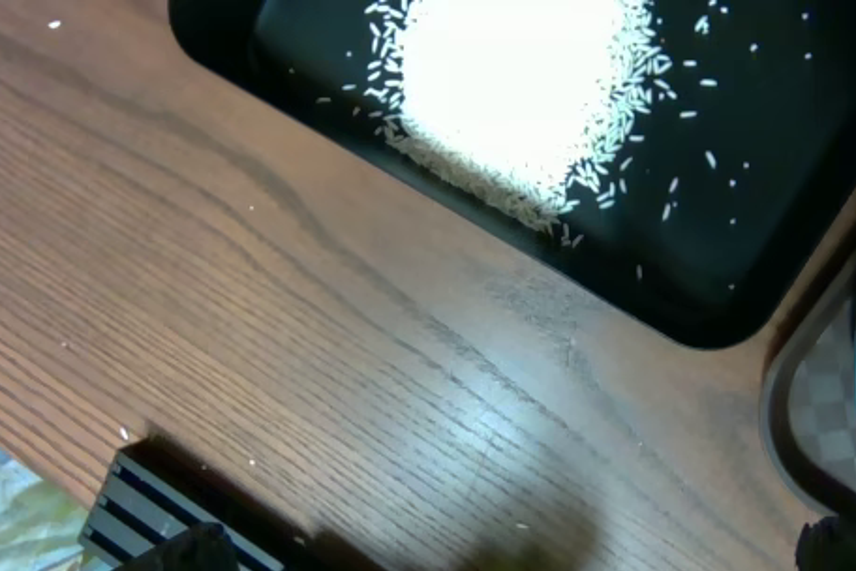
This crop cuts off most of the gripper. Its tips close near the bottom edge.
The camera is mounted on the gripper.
- Should the end effector go left or right so it's aligned with the black tray at <798, 113>?
= right
- How far away from the viewer does the black tray at <798, 113> sit? [cm]
= 24.2
- In the wrist image, what vertical offset does the black tray at <798, 113> have from the end effector's pointing axis? [cm] Positive means down.
= -4.7
